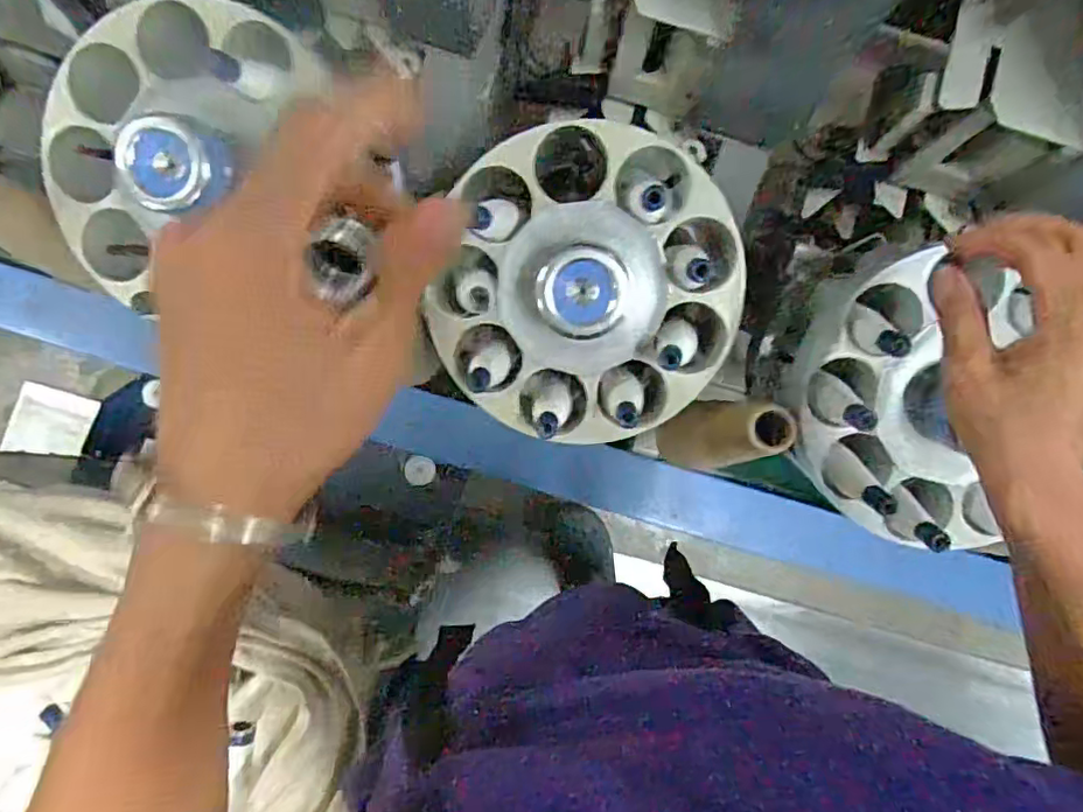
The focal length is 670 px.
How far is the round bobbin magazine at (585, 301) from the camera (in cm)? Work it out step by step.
Endpoints: (583, 118), (583, 445)
True span ≈ 26.6 cm
Span in the image = 445 - 118 = 327 px
Depth = focal length · true span / span in the image = 670 · 26.6 / 327 = 54.5 cm
